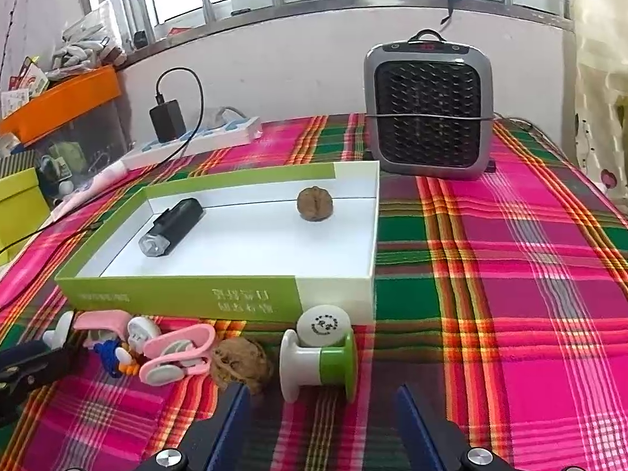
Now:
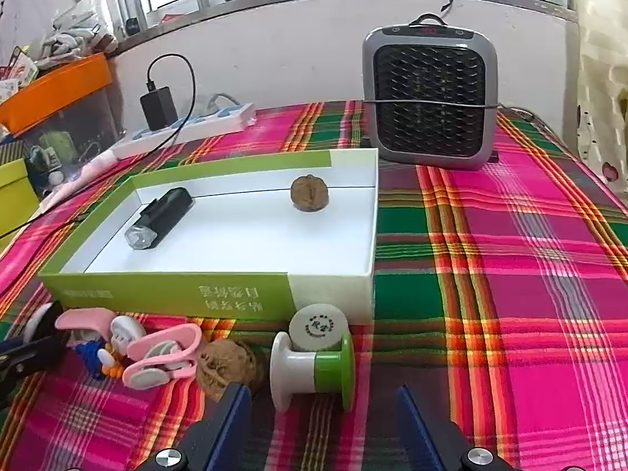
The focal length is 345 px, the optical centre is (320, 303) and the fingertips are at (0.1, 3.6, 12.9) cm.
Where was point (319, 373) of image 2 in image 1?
[324, 367]
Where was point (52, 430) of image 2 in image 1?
[68, 425]
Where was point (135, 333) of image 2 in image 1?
[151, 332]
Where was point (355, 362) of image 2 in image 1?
[357, 358]
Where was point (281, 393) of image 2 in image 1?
[289, 386]
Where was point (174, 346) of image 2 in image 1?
[189, 344]
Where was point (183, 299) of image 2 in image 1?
[196, 302]
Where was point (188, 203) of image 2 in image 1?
[199, 213]
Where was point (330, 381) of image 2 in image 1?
[335, 375]
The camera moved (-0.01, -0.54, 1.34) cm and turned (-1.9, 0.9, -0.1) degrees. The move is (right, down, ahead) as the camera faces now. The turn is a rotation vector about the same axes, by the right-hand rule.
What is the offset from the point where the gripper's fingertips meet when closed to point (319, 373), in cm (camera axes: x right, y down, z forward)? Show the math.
Same point in image 1: (324, 367)
Lens distortion: small
Without the rotation = (324, 367) rotated by (1.9, -0.9, 0.1) degrees = (318, 355)
Disparity in y = 355 − 373 = -18 px
Pixels from centre = 355 − 303 = 52 px
Depth = (focal length × move down − pixels from centre × move ahead) ÷ disparity = (345 × (-0.54) − 52 × 1.34) ÷ (-18) = (-186.3 − 69.68) ÷ (-18) = -255.98 ÷ (-18) = 14.2 cm
Right of the camera = (x − centre x) × depth ÷ focal length = (319 − 320) × 14.2 ÷ 345 = 0.0 cm
Down from the camera = (y − centre y) × depth ÷ focal length = (373 − 303) × 14.2 ÷ 345 = 2.9 cm
Offset = (right, down, depth) − fingertips = (0.0, 2.9, 14.2) − (0.1, 3.6, 12.9) = (-0.1, -0.7, 1.3) cm
Is that point where the fingertips would close? maybe
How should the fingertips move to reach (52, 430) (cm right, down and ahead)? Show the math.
Same point in image 1: (68, 425)
Lens distortion: too large to triangulate
Depth ≈ 14.4 cm
Right of the camera ≈ -15.6 cm
Down from the camera ≈ 7.3 cm
Offset = (right, down, depth) − fingertips = (-15.6, 7.3, 14.4) − (0.1, 3.6, 12.9) = (-15.7, 3.7, 1.5) cm
Is that point where the fingertips would close? no
